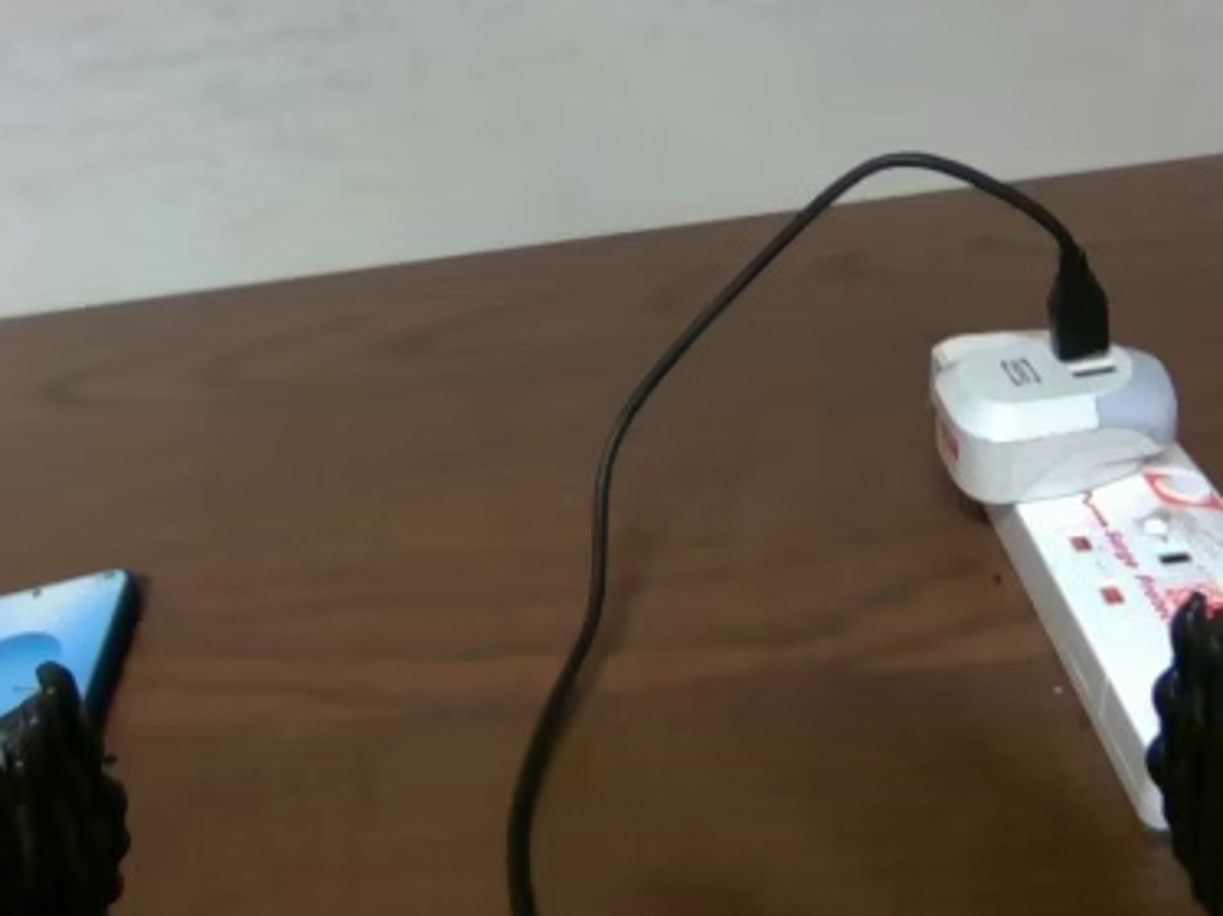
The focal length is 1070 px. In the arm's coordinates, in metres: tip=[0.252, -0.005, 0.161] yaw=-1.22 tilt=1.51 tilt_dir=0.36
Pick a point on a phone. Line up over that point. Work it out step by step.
Phone: at (67, 619)
Spot straight below the gripper: below the picture
Gap right in the picture ≈ -0.217 m
Gap up in the picture ≈ 0.224 m
Picture right, in the arm's axes = (cos(yaw), sin(yaw)) = (cos(-1.22), sin(-1.22)) = (0.344, -0.939)
Picture up, in the arm's axes = (-sin(yaw), cos(yaw)) = (0.939, 0.344)
Move = gap right · picture right + gap up · picture up = -0.217 · (0.344, -0.939) + 0.224 · (0.939, 0.344) = (0.136, 0.281) m
New position = tip + move = (0.252, -0.005) + (0.136, 0.281) = (0.388, 0.276) m
Distance to move = √(0.136² + 0.281²) = 0.312 m
Already lined up (within 0.02 m)? 0.312 ≥ 0.02, so no
